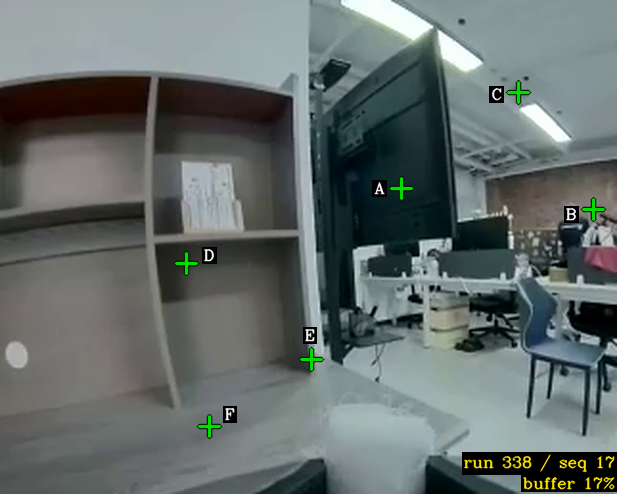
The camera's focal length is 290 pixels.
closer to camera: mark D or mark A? mark D
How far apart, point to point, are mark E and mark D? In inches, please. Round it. 12 inches
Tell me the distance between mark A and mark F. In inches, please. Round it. 34 inches
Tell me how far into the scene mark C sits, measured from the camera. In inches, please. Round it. 109 inches
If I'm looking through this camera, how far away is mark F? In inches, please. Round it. 14 inches
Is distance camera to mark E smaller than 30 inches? yes
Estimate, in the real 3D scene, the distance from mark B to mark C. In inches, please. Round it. 93 inches
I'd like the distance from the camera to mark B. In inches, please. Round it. 129 inches
